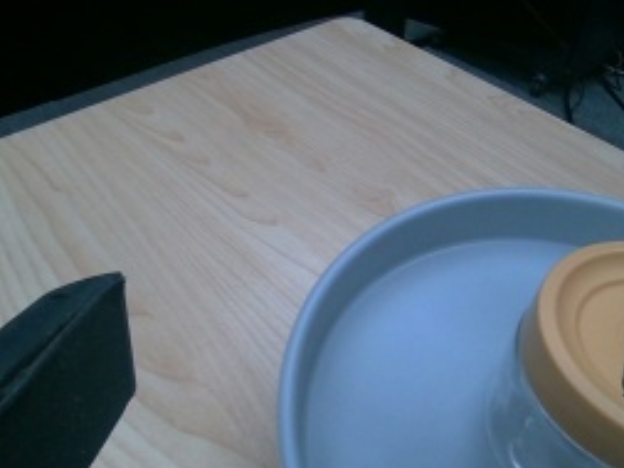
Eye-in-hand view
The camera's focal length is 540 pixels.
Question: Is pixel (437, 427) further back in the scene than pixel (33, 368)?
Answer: yes

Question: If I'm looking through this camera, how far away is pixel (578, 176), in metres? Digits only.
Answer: 0.372

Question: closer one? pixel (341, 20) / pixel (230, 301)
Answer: pixel (230, 301)

